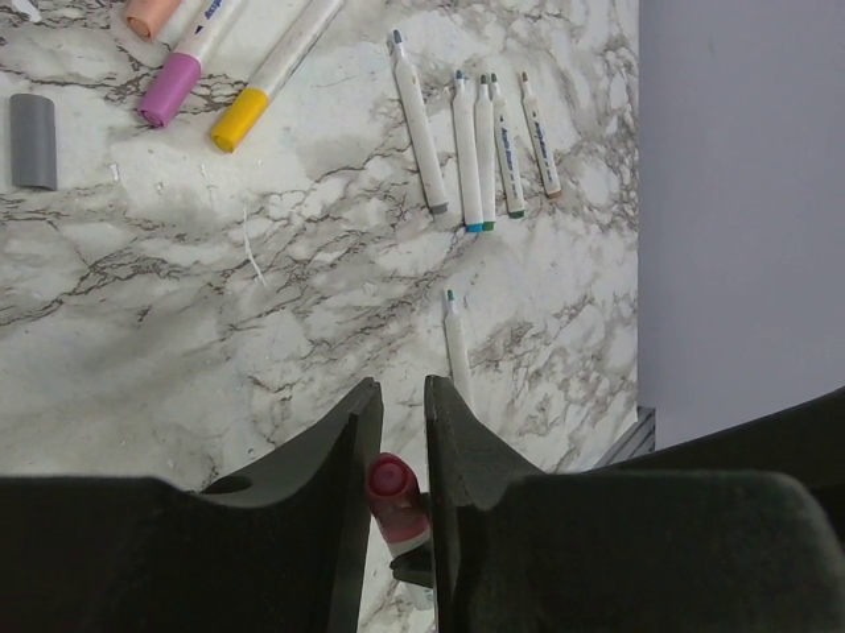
[request] What is the longest measurement of the pink cap located at 180,73? Roughly is fine.
[reply] 3cm.
[request] In terms of depth, which comes first from the camera: the pink cap located at 180,73 or the thin white pen barrel located at 309,25?
[reply] The pink cap.
